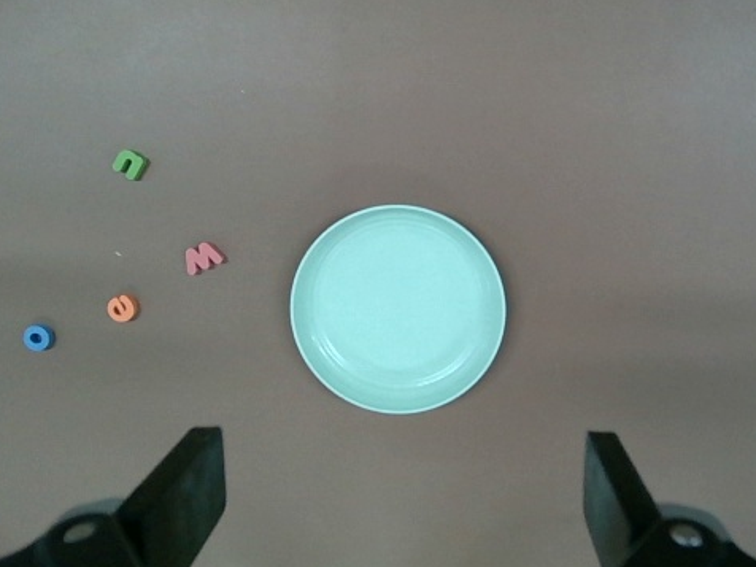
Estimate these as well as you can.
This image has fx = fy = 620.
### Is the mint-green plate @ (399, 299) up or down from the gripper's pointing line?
Down.

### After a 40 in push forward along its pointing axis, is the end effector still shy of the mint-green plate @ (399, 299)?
No.

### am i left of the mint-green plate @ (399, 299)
No.

